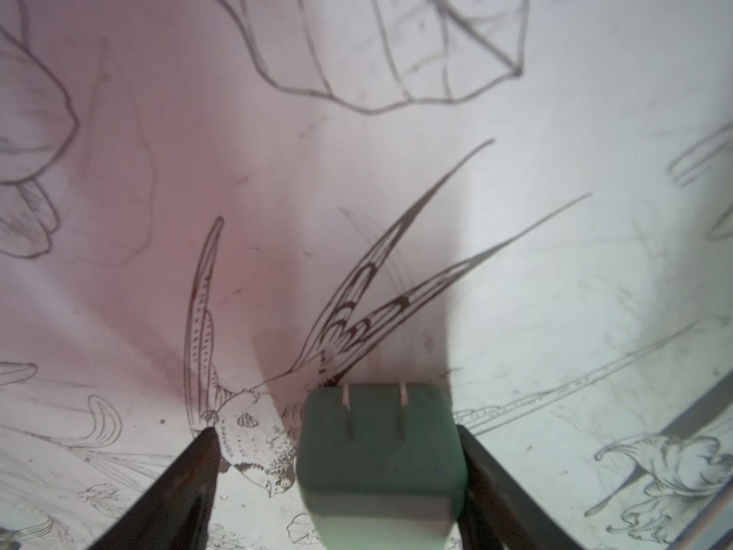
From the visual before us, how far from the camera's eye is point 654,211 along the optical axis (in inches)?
2.65

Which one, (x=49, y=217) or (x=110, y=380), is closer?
(x=49, y=217)

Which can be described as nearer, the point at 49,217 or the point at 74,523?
the point at 49,217

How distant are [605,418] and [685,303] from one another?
0.042m

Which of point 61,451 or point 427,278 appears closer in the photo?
point 427,278

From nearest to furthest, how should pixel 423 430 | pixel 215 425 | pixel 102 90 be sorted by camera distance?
pixel 102 90
pixel 423 430
pixel 215 425

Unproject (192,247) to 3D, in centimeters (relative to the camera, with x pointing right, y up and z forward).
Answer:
(-4.1, 0.6, 6.8)

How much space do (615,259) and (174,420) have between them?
136 millimetres

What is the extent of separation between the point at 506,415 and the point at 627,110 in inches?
3.17

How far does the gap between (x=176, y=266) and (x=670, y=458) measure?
0.533 feet

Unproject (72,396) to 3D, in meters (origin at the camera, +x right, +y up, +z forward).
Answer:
(-0.103, -0.040, 0.097)

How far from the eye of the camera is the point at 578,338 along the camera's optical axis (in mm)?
85

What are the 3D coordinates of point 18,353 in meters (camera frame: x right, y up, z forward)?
(-0.110, -0.023, 0.086)

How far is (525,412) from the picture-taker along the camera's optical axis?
4.00 inches

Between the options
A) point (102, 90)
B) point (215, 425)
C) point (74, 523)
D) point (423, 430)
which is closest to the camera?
point (102, 90)

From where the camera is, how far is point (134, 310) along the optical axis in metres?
0.078

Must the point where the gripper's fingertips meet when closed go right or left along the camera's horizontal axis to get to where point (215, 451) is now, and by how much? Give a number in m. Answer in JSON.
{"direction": "left", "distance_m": 0.035}

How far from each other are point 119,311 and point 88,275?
0.012m

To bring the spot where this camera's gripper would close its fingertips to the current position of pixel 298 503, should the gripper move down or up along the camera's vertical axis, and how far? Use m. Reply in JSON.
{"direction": "down", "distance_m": 0.046}

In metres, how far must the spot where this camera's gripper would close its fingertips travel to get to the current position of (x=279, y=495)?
0.063

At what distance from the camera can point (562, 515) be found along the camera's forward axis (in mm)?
139

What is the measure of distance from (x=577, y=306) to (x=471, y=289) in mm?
26

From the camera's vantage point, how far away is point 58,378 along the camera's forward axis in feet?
0.304

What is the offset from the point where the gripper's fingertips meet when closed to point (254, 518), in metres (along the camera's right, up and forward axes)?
(-0.045, -0.062, 0.052)

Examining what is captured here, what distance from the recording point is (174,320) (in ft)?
0.262

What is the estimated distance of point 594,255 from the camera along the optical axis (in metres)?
0.072

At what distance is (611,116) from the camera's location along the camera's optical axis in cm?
5.8
